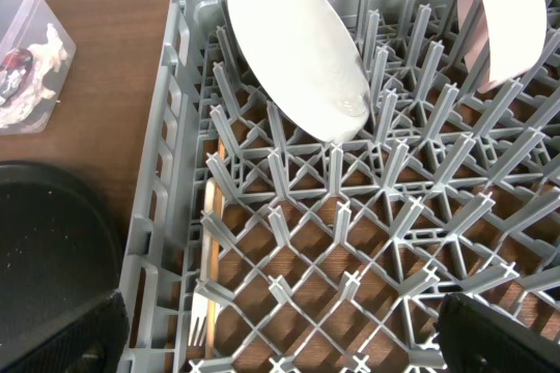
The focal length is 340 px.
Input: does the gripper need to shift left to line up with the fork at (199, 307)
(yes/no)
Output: yes
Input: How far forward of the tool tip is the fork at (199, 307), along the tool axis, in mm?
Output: About 163 millimetres, forward only.
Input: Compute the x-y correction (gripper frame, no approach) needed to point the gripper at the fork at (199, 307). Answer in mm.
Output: It's 78 millimetres left and 160 millimetres down.
